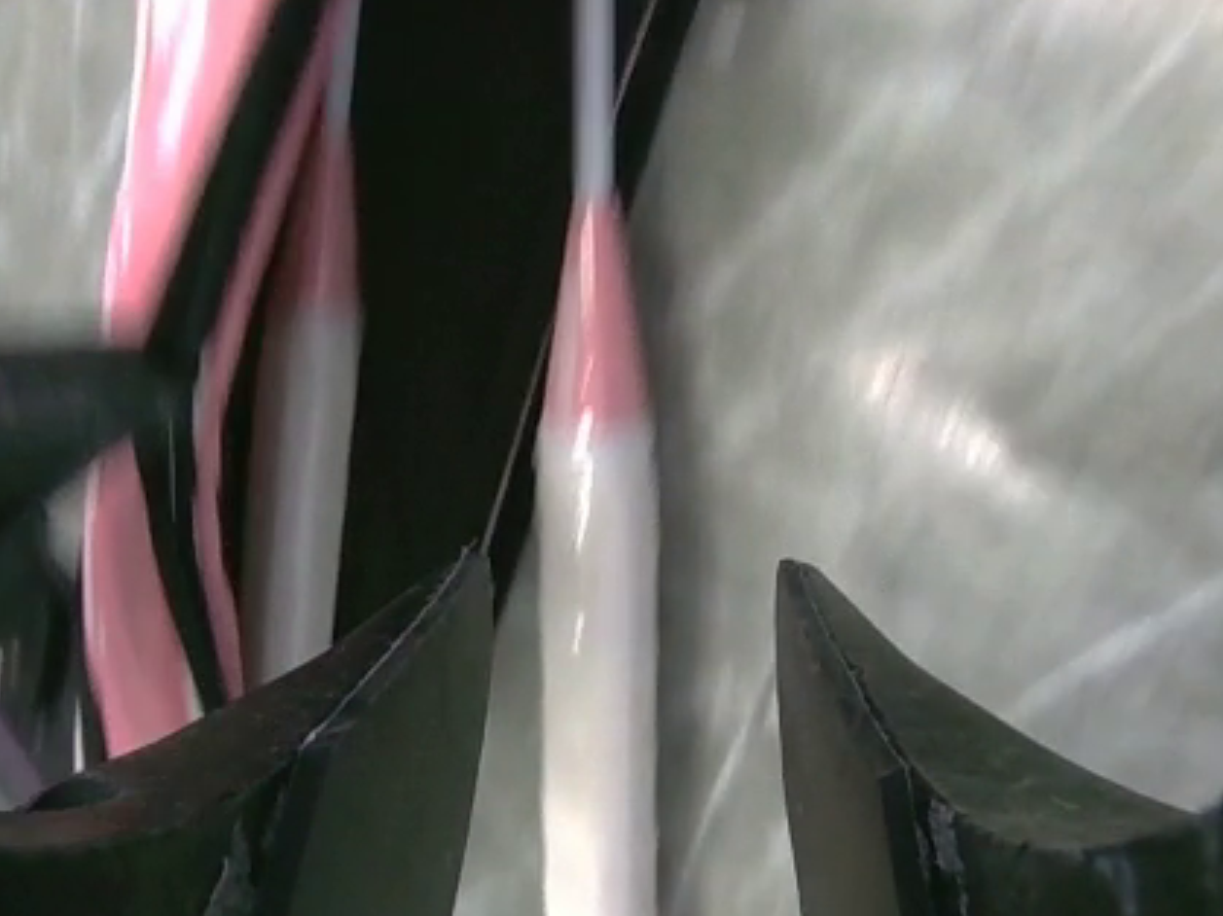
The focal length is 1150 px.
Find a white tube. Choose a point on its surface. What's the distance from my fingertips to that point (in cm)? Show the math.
Where the fingertips would meet: pixel (629, 588), depth ≈ 14.9 cm
White tube: pixel (599, 532), depth ≈ 23.9 cm
Ahead = object depth - fingertip depth = 23.9 - 14.9 = 9.0 cm
Right of the fingertips ≈ -0.9 cm
Down from the fingertips ≈ -0.1 cm
Straight-line distance = √(ahead² + right² + down²) = √(9.0² + (-0.9)² + (-0.1)²) = 9.0 cm
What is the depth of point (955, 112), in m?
0.207
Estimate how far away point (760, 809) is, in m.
0.255
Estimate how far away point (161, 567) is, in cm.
21.9
